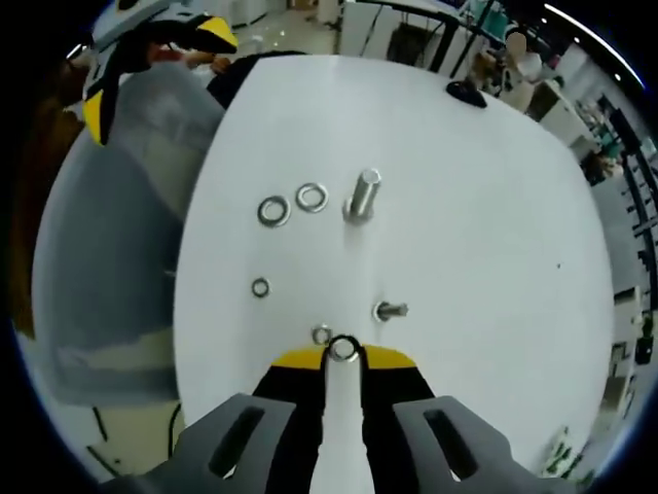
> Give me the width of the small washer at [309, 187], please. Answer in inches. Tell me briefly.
The width across the small washer at [309, 187] works out to 1.3 inches.
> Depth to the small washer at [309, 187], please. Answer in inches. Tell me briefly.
The z-distance from the camera to the small washer at [309, 187] is 9.2 inches.
